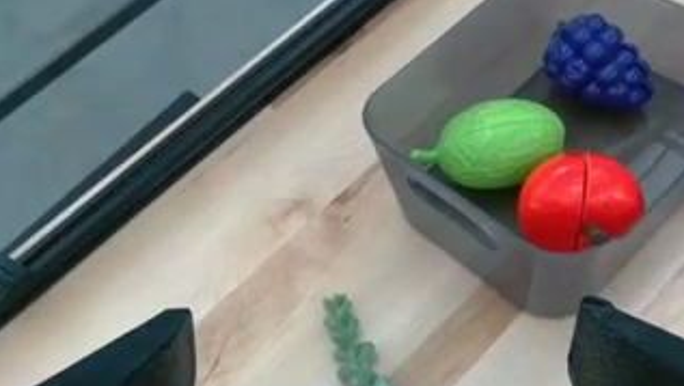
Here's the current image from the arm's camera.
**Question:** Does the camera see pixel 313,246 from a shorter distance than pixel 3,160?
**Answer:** yes

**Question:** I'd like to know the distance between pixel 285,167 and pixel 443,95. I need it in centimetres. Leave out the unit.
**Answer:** 11.1

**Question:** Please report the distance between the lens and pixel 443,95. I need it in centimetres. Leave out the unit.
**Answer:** 41.1

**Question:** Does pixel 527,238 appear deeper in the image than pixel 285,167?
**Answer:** no

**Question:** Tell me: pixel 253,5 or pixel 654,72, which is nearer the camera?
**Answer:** pixel 654,72

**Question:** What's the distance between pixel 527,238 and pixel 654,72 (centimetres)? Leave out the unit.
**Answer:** 16.0

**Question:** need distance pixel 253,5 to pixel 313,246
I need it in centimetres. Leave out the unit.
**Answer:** 162.5

